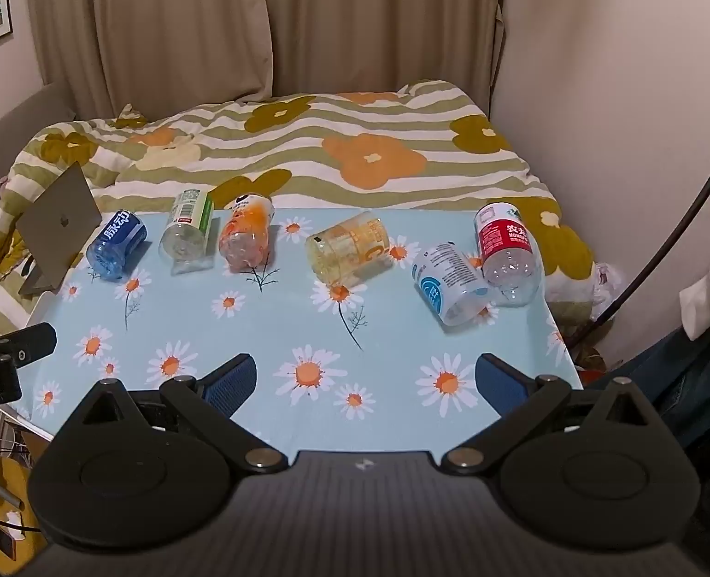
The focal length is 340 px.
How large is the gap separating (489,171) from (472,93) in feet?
2.42

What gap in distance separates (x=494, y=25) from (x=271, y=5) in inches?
35.19

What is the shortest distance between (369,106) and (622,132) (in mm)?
886

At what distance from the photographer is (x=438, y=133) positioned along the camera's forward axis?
100.3 centimetres

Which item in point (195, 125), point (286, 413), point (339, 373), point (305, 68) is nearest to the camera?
point (286, 413)

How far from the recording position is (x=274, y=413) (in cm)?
29.8

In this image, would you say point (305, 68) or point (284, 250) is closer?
point (284, 250)

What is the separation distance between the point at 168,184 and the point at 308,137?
0.44 metres

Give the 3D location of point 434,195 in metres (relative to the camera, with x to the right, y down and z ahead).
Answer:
(0.187, -0.218, 0.775)

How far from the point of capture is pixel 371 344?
346 mm

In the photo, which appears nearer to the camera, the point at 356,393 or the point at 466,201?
the point at 356,393

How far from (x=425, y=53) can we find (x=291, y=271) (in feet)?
4.56

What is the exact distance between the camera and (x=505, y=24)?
973 millimetres

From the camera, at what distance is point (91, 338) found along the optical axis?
344 millimetres

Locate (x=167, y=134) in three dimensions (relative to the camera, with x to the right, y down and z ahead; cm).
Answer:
(-69.8, -56.1, 103.8)

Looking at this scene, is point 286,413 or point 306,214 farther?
point 306,214

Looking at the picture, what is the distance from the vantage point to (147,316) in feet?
1.21

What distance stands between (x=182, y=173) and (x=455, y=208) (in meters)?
0.80

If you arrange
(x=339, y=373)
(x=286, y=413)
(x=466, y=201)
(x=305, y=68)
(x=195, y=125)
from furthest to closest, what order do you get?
(x=305, y=68)
(x=195, y=125)
(x=466, y=201)
(x=339, y=373)
(x=286, y=413)

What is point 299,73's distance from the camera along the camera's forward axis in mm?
1297

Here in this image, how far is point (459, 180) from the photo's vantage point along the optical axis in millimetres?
816

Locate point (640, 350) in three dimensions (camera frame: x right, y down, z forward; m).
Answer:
(0.684, 0.155, 0.605)

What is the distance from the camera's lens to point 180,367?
0.33 metres
